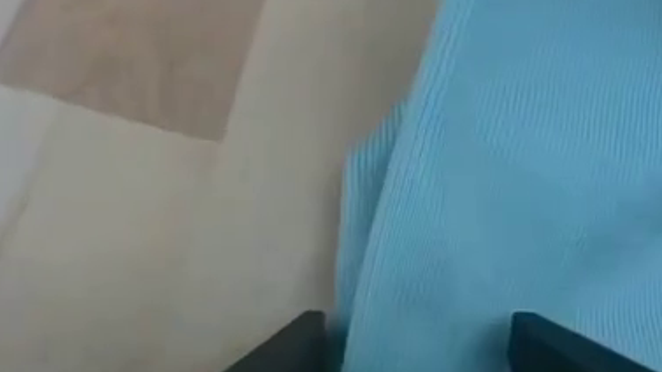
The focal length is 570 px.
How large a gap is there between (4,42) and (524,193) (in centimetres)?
10.0

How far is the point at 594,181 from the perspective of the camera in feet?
0.381

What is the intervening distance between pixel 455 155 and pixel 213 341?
5.6 centimetres

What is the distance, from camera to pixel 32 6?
0.110 m

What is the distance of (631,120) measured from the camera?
12.0 cm

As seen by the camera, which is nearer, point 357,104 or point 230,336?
point 230,336

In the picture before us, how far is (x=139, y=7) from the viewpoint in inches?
4.52

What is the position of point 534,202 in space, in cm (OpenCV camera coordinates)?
(4.1, 0.3, 11.3)

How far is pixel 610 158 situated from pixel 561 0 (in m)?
0.035

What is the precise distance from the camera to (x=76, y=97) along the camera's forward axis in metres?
0.106

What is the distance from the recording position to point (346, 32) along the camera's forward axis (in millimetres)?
124

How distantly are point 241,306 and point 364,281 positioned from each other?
22 mm

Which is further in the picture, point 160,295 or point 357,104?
point 357,104

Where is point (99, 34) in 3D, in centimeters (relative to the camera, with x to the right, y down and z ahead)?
(-4.3, -2.8, 11.1)

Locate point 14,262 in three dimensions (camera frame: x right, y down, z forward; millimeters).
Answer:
(-51, 12, 94)

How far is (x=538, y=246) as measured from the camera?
0.111 m

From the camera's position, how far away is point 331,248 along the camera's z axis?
4.20 inches

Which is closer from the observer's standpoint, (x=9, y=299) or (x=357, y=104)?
(x=9, y=299)

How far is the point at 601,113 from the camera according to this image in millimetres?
119

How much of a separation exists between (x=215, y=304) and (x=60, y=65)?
51 millimetres

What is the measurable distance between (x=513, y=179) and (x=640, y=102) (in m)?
0.035
